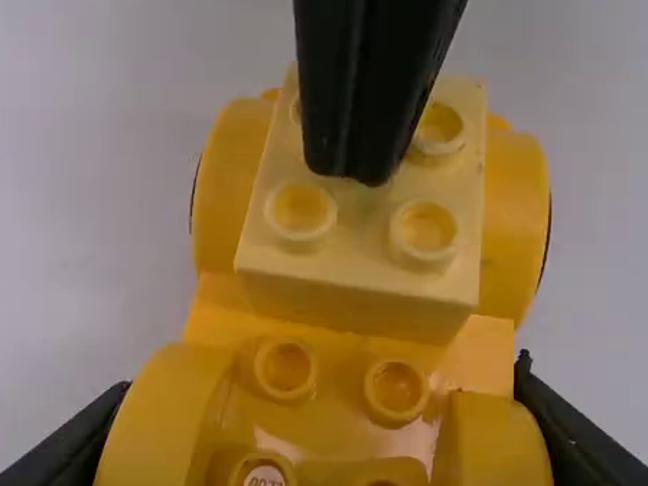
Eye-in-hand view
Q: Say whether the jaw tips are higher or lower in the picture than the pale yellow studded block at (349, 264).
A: lower
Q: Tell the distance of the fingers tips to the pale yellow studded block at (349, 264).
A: 35 mm
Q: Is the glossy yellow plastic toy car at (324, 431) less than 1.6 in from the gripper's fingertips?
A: yes
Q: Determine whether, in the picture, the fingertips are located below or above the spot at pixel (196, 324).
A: below
